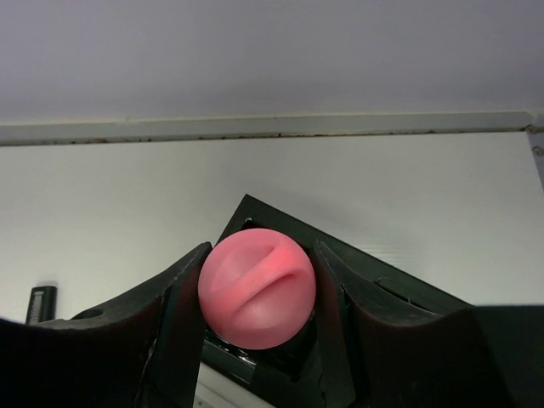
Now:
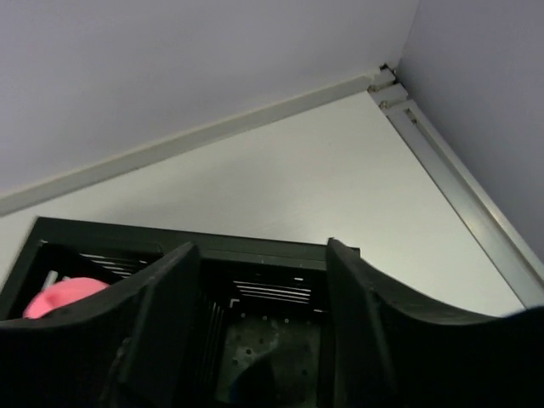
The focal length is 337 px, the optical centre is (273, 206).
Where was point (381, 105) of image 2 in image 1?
[533, 150]
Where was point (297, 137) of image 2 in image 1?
[439, 157]
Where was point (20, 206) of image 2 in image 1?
[173, 135]
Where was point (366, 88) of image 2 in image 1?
[524, 127]
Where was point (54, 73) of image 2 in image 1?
[256, 40]
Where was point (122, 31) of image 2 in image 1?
[333, 20]
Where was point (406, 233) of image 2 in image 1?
[515, 288]
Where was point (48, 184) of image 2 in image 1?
[199, 123]
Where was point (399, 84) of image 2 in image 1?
out of view
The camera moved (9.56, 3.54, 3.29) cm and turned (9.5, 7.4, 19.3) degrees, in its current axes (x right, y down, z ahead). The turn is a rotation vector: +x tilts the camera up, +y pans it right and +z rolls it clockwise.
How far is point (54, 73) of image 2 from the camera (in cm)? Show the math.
Match in image 1: (256, 40)
Lens distortion: small
Corrected for the turn = (256, 40) rotated by (-9.5, -7.4, -19.3) degrees = (172, 122)
Disparity in x = 172 - 54 = 118 px
Pixels from centre = 172 - 273 = -101 px
Depth = (focal length × move right - pixels from centre × move ahead) / disparity = (337 × 9.56 - (-101) × 3.29) / 118 = (3221.72 - (-332.29)) / 118 = 3554.01 / 118 = 30.1 cm
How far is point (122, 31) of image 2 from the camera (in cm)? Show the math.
Match in image 1: (333, 20)
Lens distortion: small
Corrected for the turn = (333, 20) rotated by (-9.5, -7.4, -19.3) degrees = (236, 86)
Disparity in x = 236 - 122 = 114 px
Pixels from centre = 236 - 273 = -37 px
Depth = (focal length × move right - pixels from centre × move ahead) / disparity = (337 × 9.56 - (-37) × 3.29) / 114 = (3221.72 - (-121.73)) / 114 = 3343.45 / 114 = 29.3 cm
